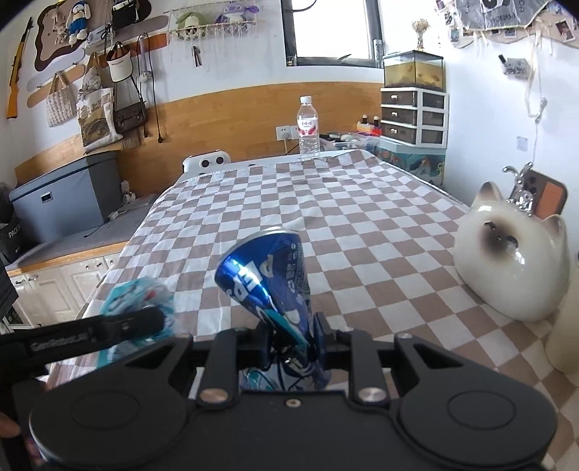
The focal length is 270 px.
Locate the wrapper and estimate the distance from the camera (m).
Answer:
(139,303), 0.177 m

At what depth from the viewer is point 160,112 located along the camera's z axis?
4.192ft

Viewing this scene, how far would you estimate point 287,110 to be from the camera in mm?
1439

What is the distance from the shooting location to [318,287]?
308mm

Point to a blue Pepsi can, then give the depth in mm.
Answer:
(268, 275), 121 mm

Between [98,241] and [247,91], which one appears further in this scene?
[247,91]

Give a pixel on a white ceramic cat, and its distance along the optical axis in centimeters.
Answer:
[510,261], 21.2 centimeters

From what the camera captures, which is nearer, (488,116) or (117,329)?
(117,329)

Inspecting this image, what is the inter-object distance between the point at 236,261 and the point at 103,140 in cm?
165.7

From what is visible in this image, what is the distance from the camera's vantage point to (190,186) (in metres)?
0.711

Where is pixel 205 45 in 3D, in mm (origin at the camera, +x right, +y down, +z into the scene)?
(-520, -1179, 1140)

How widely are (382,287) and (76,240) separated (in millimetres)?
1474

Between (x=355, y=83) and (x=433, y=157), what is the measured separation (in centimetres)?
71.3

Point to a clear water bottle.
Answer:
(308, 127)

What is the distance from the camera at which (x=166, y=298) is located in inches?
8.08

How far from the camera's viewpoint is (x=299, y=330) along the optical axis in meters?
0.116

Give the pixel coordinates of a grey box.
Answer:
[65, 199]

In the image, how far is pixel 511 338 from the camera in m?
0.198

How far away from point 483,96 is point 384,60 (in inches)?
23.83

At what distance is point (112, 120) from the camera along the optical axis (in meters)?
1.137

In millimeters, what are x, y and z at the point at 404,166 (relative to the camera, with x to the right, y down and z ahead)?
(515, -403, 1166)

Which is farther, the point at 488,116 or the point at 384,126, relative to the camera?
the point at 384,126
